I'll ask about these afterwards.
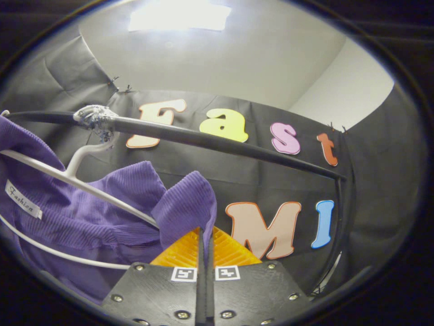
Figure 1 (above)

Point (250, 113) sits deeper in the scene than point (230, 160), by 20.4cm.
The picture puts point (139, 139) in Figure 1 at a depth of 56.5cm.
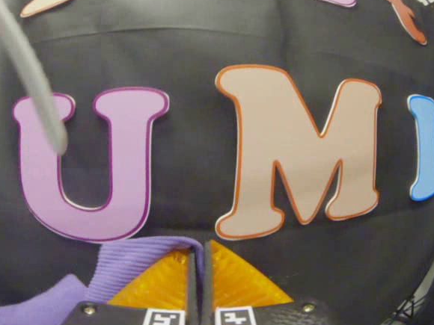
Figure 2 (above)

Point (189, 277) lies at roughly 10.2cm from the camera.
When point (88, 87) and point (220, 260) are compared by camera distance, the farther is point (88, 87).
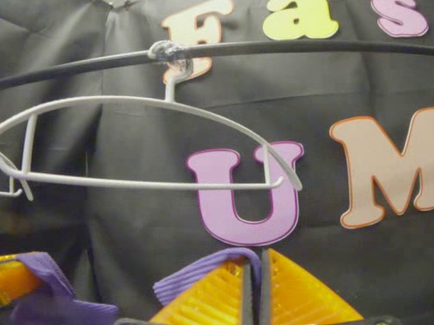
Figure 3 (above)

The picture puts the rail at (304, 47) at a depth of 30.4cm.
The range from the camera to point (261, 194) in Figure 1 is 54.1cm.
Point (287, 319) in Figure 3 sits 8.3cm from the camera.
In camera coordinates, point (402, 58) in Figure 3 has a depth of 59.9cm.
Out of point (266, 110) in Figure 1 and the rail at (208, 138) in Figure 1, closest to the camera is the rail at (208, 138) in Figure 1.
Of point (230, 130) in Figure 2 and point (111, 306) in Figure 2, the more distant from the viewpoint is point (230, 130) in Figure 2.
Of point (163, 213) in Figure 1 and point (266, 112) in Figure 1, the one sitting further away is point (266, 112) in Figure 1.
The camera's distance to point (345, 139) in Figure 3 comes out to 61.4cm.
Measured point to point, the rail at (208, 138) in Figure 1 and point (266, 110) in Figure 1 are 84.9cm apart.
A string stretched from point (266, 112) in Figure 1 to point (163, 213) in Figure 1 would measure 89.8cm.
